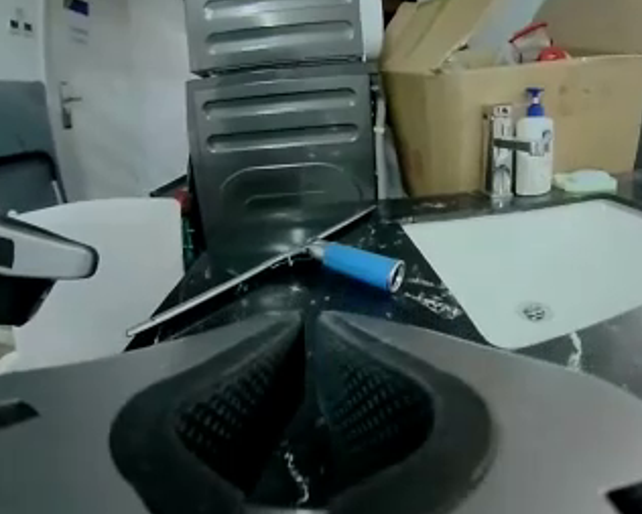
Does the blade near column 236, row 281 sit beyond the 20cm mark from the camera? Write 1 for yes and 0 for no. 1
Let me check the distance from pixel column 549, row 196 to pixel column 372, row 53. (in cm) 59.0
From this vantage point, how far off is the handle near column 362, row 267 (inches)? 12.5
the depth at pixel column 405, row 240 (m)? 0.446
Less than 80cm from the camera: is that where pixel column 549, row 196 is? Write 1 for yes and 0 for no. 1
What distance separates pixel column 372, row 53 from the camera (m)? 0.729
